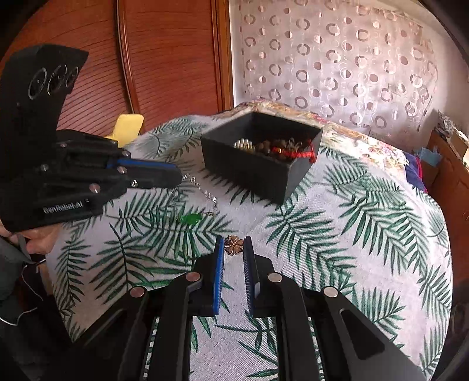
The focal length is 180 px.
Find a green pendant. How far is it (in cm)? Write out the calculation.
Pixel: (192, 219)
Edges: (179, 219), (202, 219)
Span in the image = 202 - 179 = 23 px
Real span ≈ 2.7 cm
Distance = focal length · real span / span in the image = 180 · 2.7 / 23 = 21.1 cm
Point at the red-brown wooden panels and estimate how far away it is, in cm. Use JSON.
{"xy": [161, 58], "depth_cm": 71.5}
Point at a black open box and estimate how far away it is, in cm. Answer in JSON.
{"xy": [258, 158], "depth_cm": 18.4}
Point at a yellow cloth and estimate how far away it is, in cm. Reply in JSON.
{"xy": [129, 124], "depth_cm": 54.9}
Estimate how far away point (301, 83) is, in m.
1.589
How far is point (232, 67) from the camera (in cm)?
187.5
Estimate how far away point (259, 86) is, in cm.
188.1
